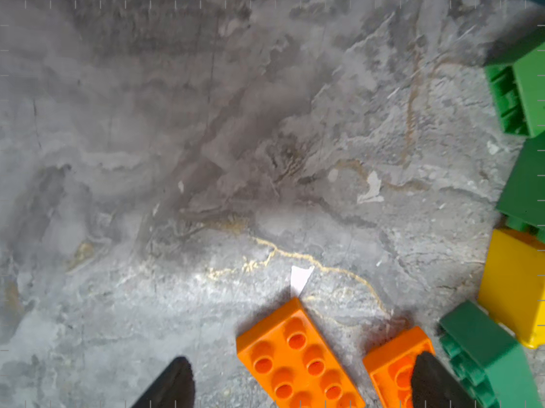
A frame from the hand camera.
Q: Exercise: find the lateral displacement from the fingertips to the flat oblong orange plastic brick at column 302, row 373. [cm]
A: right: 0.2 cm
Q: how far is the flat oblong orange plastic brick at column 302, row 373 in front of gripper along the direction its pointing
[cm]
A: 3.3 cm
